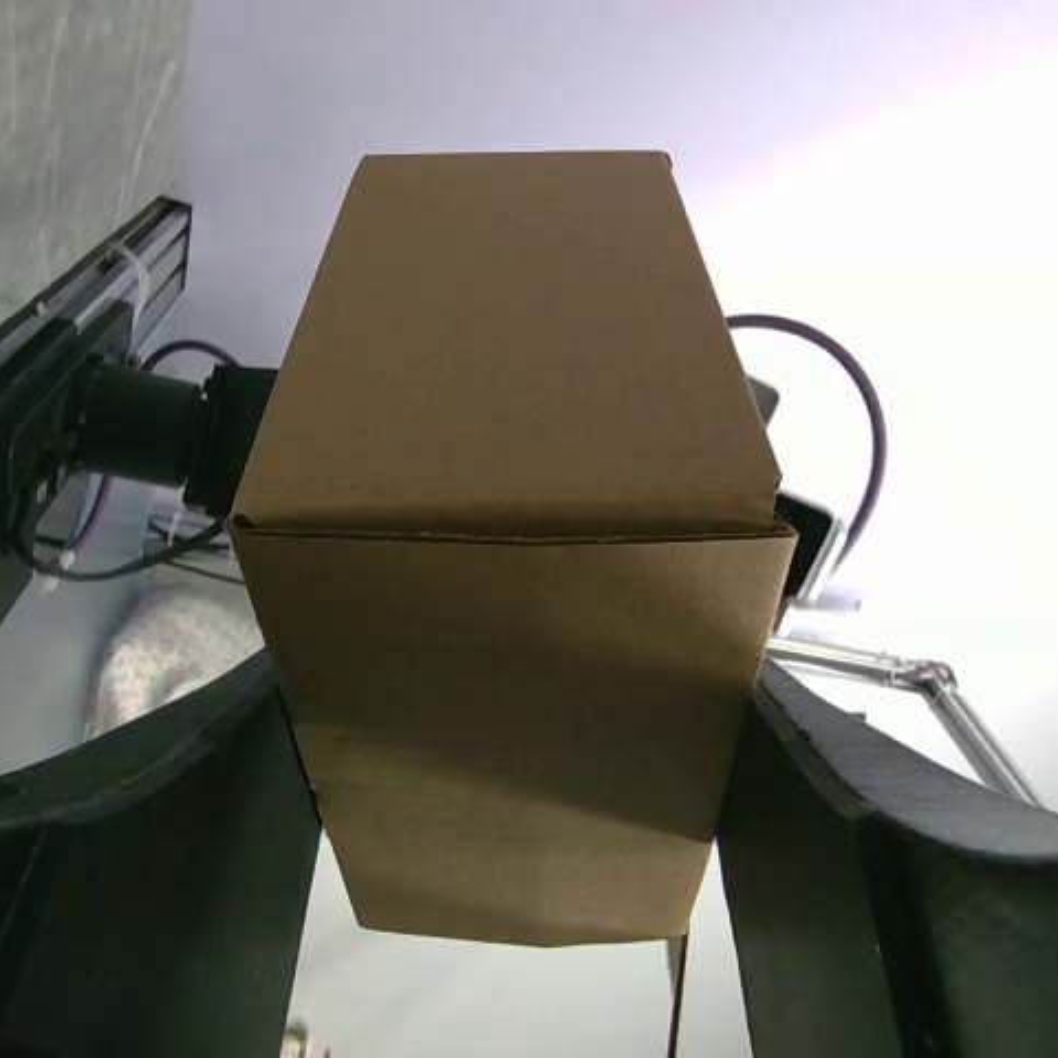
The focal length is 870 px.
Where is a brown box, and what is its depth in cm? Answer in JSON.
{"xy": [514, 552], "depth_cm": 9.0}
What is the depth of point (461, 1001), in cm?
132.3
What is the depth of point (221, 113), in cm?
65.6
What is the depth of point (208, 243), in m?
0.71
